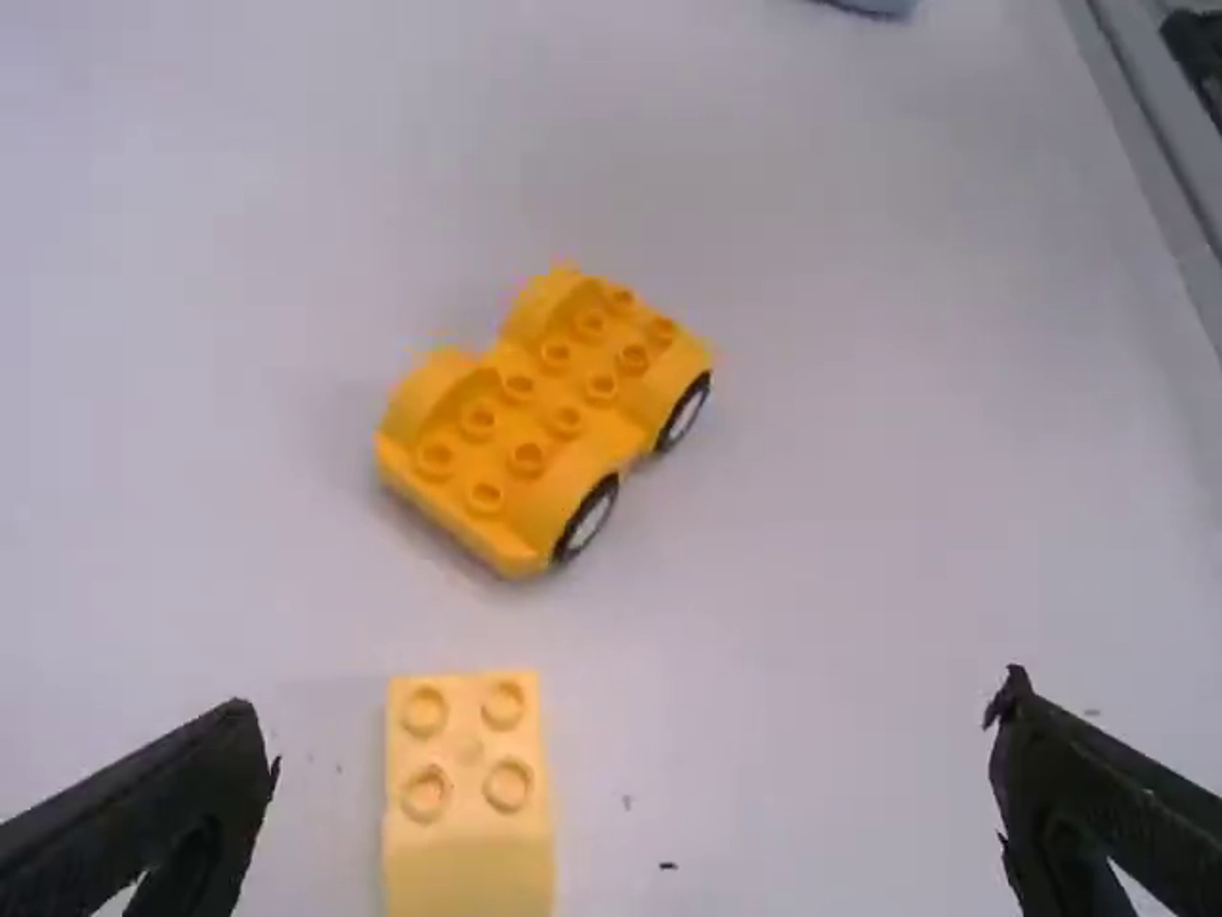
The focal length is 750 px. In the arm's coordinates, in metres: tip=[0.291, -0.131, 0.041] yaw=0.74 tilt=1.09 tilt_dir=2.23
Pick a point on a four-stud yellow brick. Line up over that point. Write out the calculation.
Four-stud yellow brick: pixel (468, 791)
Where the gripper would land: (575, 847)
Offset right in the image ≈ -0.023 m
Offset up in the image ≈ 0.006 m
Image right, in the arm's axes = (cos(yaw), sin(yaw)) = (cos(0.74), sin(0.74)) = (0.738, 0.674)
Image up, in the arm's axes = (-sin(yaw), cos(yaw)) = (-0.674, 0.738)
Move = offset right × image right + offset up × image up = -0.023 × (0.738, 0.674) + 0.006 × (-0.674, 0.738) = (-0.021, -0.011) m
Goal = tip + move = (0.291, -0.131) + (-0.021, -0.011) = (0.270, -0.142) m
Length of the move = √((-0.021)² + (-0.011)²) = 0.024 m
Lined up before moving (within 0.02 m)? 0.024 ≥ 0.02, so no
